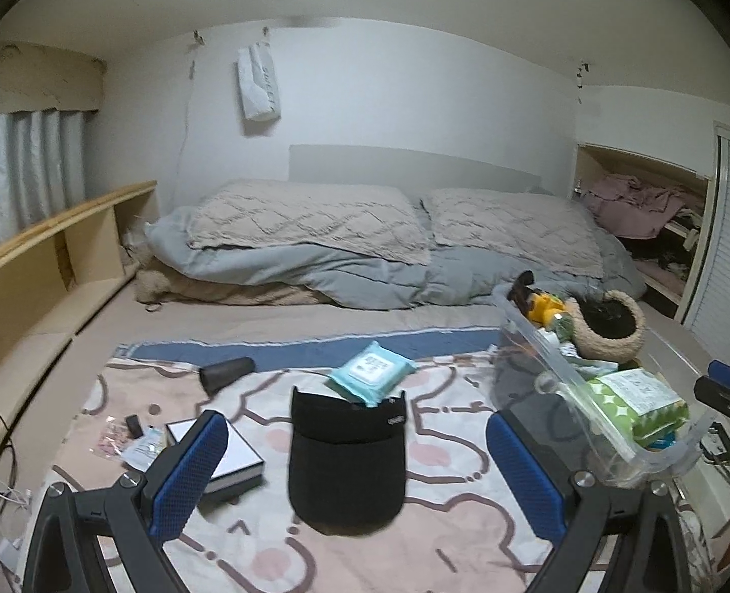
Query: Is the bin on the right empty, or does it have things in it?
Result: It has things in it
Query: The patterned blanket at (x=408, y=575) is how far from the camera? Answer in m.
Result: 0.230
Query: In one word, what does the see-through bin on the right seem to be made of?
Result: Plastic
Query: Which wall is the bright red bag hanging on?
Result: The bag hanging on the back wall is white, not bright red.
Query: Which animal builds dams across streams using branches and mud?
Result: The beaver
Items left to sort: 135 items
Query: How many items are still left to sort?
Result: 135 items
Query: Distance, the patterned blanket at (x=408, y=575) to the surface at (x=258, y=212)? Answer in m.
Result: 0.844
